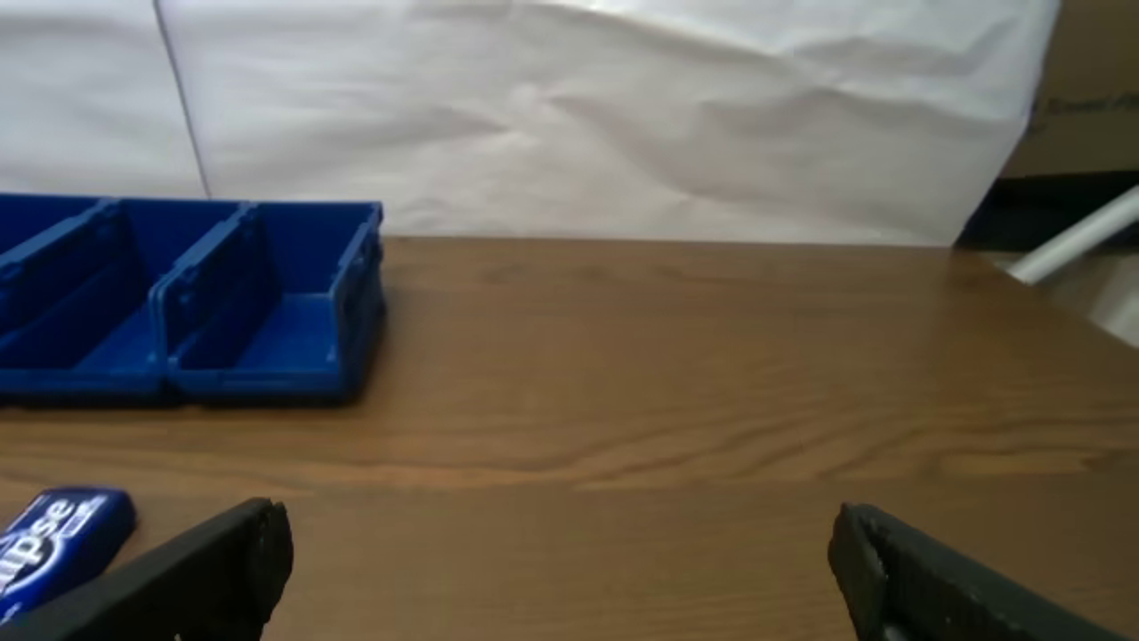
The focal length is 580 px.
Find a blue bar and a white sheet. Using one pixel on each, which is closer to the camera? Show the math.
Blue bar: at (52, 533), depth ≈ 24.2 cm
White sheet: at (588, 107), depth ≈ 54.1 cm
Comparison: 24.2 < 54.1
Closer to the camera: blue bar
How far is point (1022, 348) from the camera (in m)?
0.48
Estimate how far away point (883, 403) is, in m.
0.40
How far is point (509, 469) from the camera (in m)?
0.33
